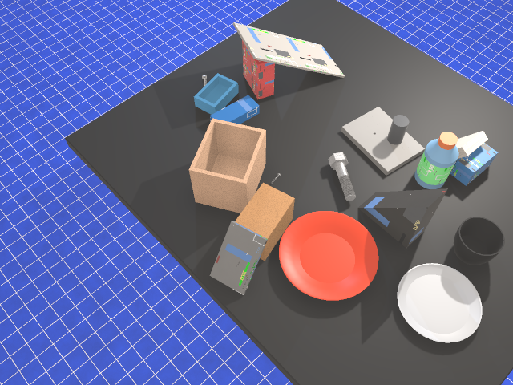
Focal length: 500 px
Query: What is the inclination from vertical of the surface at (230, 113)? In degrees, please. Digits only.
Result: 90
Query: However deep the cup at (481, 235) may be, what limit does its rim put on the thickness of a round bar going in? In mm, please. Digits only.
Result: 69
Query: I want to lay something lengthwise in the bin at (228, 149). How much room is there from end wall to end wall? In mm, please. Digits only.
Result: 107
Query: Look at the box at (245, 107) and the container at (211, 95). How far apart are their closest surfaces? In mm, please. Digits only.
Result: 9
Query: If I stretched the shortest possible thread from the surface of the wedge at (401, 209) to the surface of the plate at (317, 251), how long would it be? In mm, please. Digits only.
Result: 32
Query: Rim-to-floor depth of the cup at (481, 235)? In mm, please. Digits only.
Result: 49
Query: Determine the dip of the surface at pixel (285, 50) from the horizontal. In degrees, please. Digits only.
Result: 31
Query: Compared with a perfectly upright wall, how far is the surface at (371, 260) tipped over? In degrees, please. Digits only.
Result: 65
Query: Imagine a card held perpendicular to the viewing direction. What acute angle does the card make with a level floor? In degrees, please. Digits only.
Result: 33
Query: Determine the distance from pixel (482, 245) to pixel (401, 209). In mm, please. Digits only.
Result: 175
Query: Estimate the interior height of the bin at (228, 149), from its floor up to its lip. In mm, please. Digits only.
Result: 95
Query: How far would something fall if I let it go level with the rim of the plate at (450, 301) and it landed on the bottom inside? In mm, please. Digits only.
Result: 9
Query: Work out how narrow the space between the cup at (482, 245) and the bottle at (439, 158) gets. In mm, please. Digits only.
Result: 98
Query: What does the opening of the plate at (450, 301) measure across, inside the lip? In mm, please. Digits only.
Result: 131
